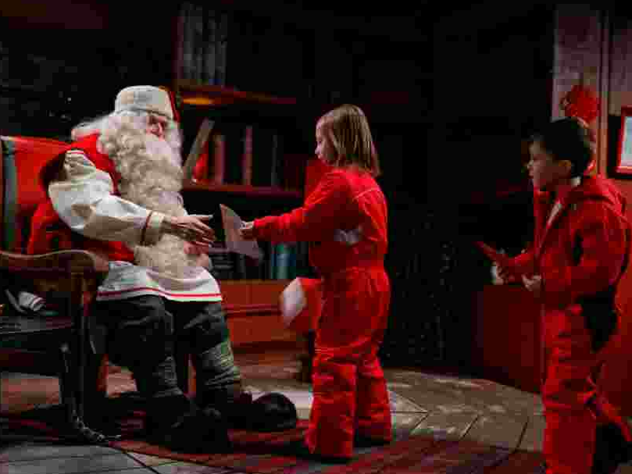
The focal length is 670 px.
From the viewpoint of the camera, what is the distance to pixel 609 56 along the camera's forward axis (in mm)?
3135

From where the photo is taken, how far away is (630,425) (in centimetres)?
253

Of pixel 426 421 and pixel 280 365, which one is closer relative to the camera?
pixel 426 421

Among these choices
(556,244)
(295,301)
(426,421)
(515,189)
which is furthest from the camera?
(515,189)

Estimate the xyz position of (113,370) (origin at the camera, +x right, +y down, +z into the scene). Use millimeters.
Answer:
(-1055, 696, 3483)

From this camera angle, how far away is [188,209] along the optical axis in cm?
378

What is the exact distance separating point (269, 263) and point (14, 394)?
158 centimetres

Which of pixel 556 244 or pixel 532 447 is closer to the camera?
pixel 556 244

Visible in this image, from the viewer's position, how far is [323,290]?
2.08m

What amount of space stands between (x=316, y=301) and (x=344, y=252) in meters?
0.18

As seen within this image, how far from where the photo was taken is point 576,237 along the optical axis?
171cm

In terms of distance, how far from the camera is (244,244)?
7.02ft

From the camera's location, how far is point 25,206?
2.34 meters

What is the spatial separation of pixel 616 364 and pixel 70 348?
240cm

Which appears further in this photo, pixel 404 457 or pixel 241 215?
pixel 241 215

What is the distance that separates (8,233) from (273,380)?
150 cm

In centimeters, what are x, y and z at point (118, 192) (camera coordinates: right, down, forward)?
(-69, -16, 234)

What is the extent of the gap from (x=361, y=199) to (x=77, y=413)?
1.07 meters

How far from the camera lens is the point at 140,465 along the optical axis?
1833mm

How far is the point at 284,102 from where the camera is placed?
371 centimetres

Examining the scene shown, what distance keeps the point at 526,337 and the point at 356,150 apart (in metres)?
1.59

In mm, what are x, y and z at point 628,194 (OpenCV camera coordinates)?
(1467, -198, 3125)

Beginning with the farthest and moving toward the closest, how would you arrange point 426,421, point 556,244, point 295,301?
point 426,421, point 295,301, point 556,244
